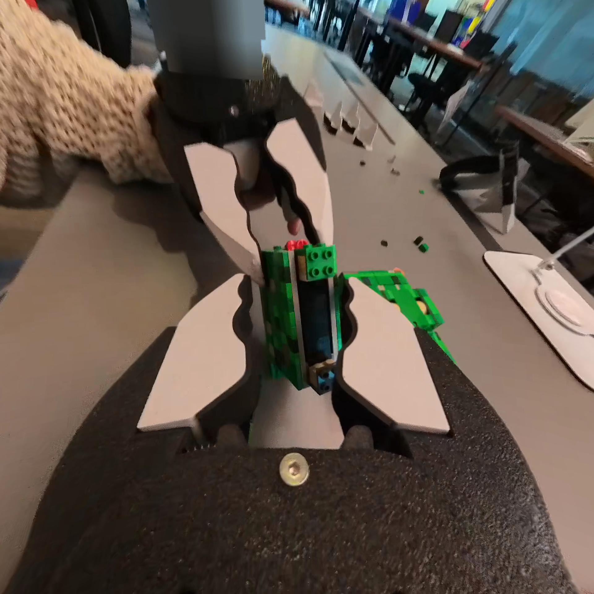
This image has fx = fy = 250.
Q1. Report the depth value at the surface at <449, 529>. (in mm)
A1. 42

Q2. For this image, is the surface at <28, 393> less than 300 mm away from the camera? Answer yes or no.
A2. yes

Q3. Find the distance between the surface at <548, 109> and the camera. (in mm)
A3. 3316

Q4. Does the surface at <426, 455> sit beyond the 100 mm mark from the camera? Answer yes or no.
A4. no

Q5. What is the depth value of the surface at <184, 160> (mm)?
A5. 146

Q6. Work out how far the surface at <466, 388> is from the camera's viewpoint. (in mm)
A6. 70

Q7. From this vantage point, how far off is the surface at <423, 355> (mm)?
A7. 80

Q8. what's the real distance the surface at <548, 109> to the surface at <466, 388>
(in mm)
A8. 5272

